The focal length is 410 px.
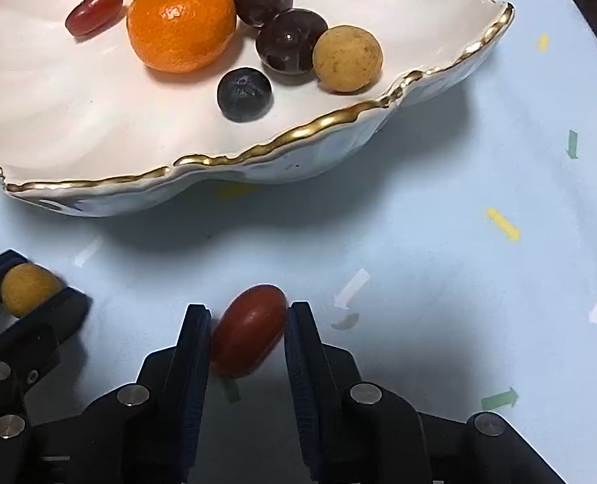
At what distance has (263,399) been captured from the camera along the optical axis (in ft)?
0.409

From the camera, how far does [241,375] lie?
0.126 metres

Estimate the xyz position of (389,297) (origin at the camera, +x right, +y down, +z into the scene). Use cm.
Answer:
(3.0, 1.8, 13.5)

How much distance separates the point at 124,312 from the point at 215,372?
0.128ft

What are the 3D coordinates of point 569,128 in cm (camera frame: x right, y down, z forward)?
(12.5, -4.7, 15.3)

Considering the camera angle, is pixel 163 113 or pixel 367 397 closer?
pixel 367 397

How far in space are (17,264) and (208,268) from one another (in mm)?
74

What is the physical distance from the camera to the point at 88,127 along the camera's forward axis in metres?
0.156

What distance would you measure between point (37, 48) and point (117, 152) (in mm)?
103

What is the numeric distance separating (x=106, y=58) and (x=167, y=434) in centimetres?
17.7

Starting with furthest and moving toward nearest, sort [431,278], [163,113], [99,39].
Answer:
[99,39] > [163,113] > [431,278]

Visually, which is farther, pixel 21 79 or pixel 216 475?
pixel 21 79

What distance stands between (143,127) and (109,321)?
0.260 ft

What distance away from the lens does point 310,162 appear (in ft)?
0.331

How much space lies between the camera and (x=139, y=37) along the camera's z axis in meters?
0.144

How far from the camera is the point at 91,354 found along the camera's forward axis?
13.0cm

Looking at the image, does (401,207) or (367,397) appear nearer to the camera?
(367,397)

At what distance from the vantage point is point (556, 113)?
157 millimetres

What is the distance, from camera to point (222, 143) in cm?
14.9

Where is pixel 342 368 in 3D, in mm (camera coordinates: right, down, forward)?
(11, 31, 97)

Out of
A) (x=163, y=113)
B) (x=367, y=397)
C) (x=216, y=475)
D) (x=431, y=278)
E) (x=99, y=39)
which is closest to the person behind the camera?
(x=367, y=397)

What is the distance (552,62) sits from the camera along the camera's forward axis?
0.548ft

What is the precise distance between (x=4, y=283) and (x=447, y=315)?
156 mm
